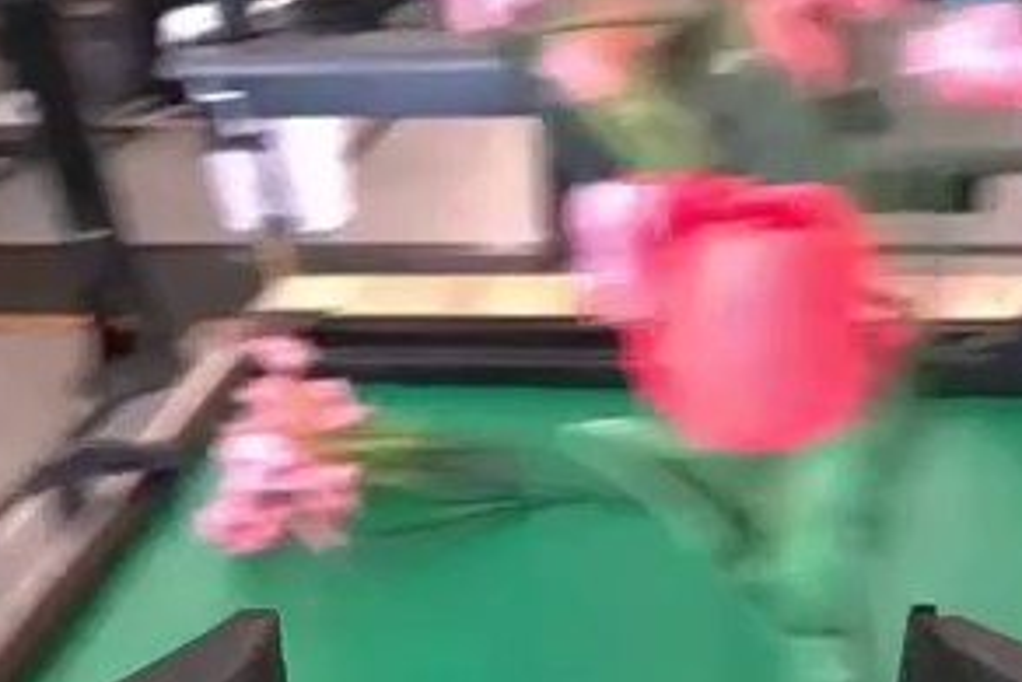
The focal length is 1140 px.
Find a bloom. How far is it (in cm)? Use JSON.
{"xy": [761, 344], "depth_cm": 16.6}
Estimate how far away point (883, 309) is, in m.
0.170
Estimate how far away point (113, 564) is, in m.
0.627
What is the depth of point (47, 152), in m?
2.310
